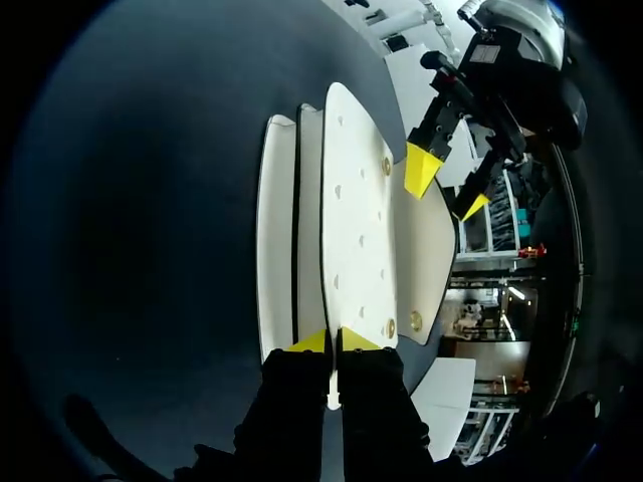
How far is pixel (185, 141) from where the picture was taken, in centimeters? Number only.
9.0
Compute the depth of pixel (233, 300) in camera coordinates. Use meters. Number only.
0.115
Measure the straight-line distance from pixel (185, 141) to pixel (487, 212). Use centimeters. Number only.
272.5
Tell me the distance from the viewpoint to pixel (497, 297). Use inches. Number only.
103.9
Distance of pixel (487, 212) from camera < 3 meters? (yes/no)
Yes
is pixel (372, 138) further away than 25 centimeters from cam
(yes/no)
No
